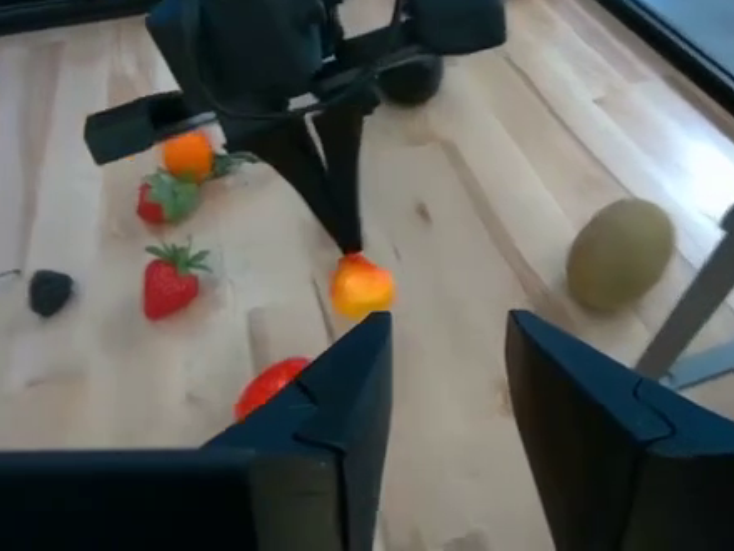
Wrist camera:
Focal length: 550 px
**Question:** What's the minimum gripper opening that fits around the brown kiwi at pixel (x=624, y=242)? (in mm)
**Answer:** The width across the brown kiwi at pixel (x=624, y=242) works out to 49 millimeters.

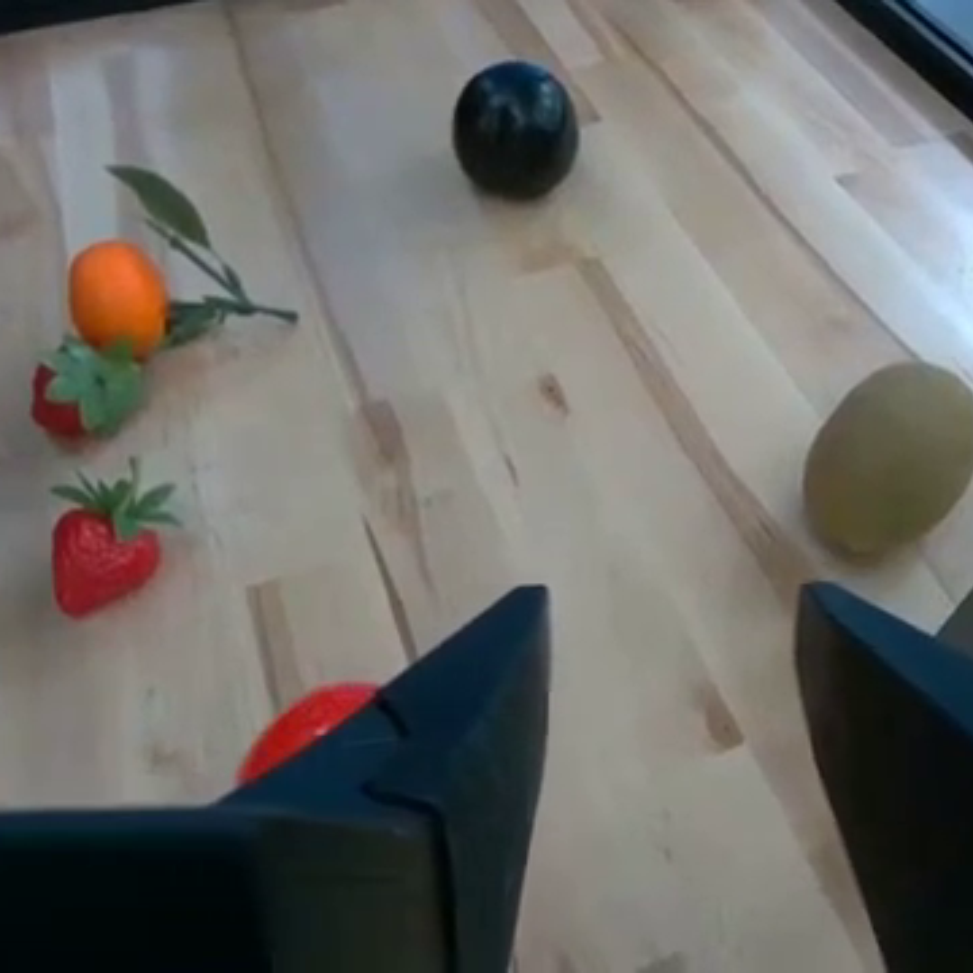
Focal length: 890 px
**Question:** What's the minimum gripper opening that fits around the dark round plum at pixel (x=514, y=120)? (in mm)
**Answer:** The width across the dark round plum at pixel (x=514, y=120) works out to 55 millimeters.

